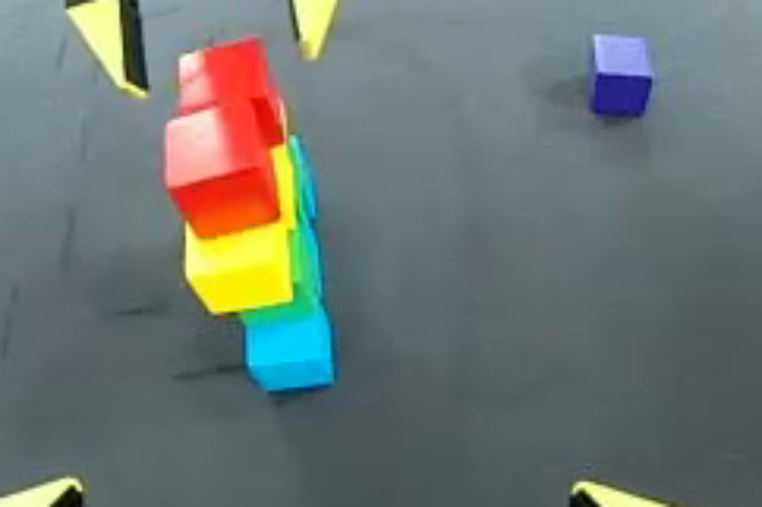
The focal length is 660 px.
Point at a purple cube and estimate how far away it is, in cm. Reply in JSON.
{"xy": [625, 77], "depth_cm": 30.4}
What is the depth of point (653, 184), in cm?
30.3
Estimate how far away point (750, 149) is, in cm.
30.1
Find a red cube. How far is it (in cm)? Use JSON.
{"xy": [218, 181], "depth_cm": 20.1}
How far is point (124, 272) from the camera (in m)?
0.334
